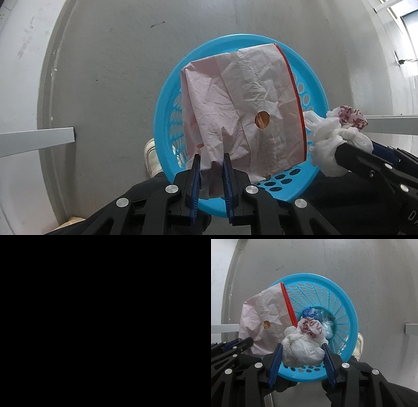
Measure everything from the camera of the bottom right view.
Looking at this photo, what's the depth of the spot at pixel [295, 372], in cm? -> About 25.4 centimetres from the camera.
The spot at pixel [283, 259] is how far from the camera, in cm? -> 51.7 centimetres or so.
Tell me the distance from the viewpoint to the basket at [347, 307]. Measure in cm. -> The basket at [347, 307] sits about 22.0 centimetres away.
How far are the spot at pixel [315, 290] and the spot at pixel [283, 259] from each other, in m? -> Somewhere around 0.403 metres.
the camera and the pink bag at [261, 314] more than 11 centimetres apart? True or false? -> True.
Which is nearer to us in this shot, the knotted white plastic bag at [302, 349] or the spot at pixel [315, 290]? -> That would be the knotted white plastic bag at [302, 349].
